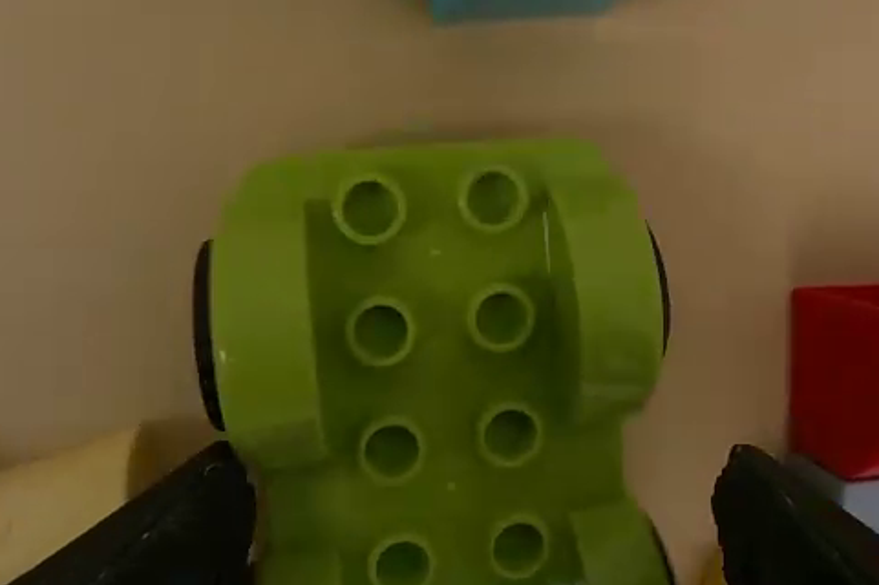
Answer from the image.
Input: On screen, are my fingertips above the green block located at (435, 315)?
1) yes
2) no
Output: 2)
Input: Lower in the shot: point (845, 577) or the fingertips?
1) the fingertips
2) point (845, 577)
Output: 2)
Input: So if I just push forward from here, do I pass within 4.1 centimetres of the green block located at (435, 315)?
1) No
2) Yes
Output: 2)
